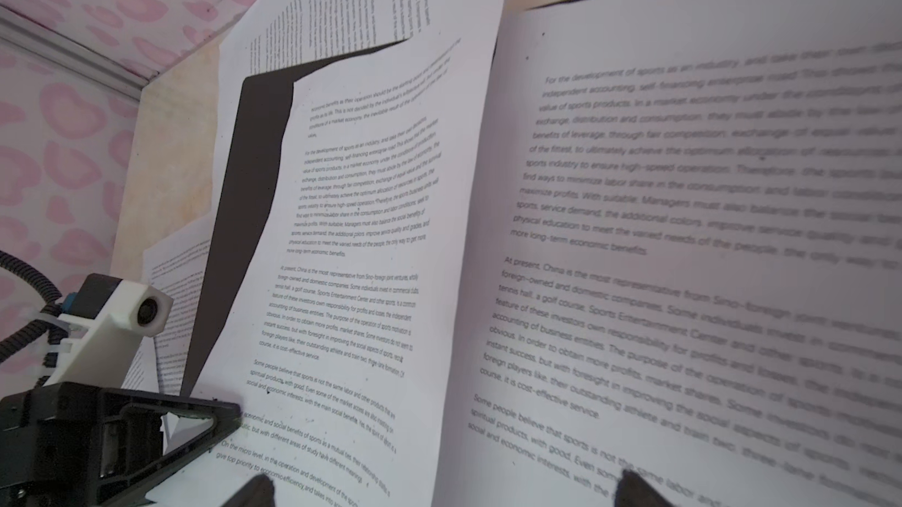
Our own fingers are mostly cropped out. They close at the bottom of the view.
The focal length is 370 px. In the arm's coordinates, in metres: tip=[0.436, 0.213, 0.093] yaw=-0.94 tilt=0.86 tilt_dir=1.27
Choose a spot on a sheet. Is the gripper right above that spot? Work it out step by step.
Sheet: at (715, 327)
Going straight down, the gripper lands at: (543, 439)
Offset right in the picture ~ 0.064 m
Offset up in the picture ~ 0.041 m
Picture right, in the arm's axes = (cos(yaw), sin(yaw)) = (cos(-0.94), sin(-0.94)) = (0.590, -0.808)
Picture up, in the arm's axes = (-sin(yaw), cos(yaw)) = (0.808, 0.590)
Move = offset right * picture right + offset up * picture up = 0.064 * (0.590, -0.808) + 0.041 * (0.808, 0.590) = (0.071, -0.028) m
Target = tip + move = (0.436, 0.213) + (0.071, -0.028) = (0.507, 0.185) m
Length of the move = sqrt(0.071**2 + (-0.028)**2) = 0.076 m
Lined up (within 0.02 m)? 0.076 >= 0.02, so no
